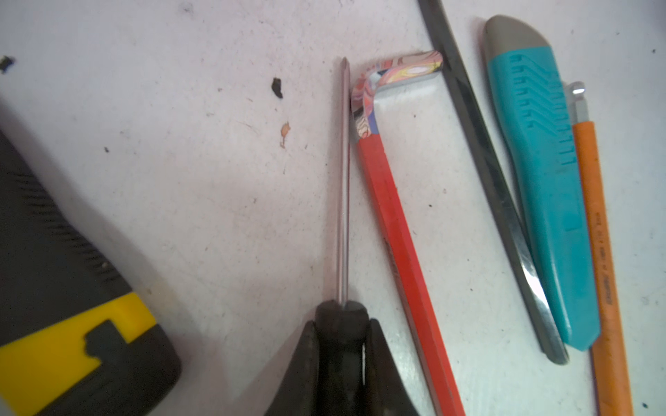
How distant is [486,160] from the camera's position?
4.47 inches

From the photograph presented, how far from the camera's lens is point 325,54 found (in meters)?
0.108

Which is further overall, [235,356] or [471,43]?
[471,43]

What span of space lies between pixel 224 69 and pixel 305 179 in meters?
0.056

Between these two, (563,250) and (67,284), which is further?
(563,250)

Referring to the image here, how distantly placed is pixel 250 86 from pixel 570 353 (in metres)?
0.201

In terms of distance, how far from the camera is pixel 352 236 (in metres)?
0.104

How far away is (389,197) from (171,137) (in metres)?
0.092

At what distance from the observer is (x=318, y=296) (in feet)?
0.328

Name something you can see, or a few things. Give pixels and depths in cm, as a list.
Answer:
- slim screwdriver (344, 180): 10.2 cm

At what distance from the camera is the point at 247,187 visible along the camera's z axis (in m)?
0.098

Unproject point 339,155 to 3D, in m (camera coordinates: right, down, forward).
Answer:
(0.002, -0.021, 0.106)

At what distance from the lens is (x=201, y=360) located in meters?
0.090

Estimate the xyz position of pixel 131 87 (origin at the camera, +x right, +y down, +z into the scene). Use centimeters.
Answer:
(-8.1, -4.4, 9.3)

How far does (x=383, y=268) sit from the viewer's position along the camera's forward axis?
0.348 ft

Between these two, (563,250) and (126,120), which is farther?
(563,250)

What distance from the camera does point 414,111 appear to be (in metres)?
0.114

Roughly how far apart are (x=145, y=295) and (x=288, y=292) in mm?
53
